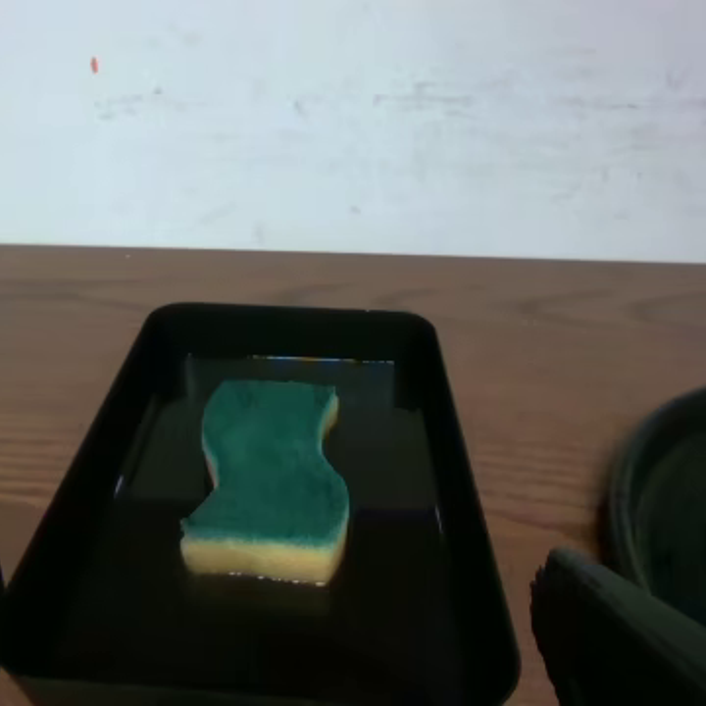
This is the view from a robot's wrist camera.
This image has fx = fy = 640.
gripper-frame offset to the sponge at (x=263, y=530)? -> Left: 0.3 centimetres, down: 11.8 centimetres, forward: 14.3 centimetres.
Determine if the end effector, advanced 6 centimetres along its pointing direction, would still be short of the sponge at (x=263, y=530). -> Yes.
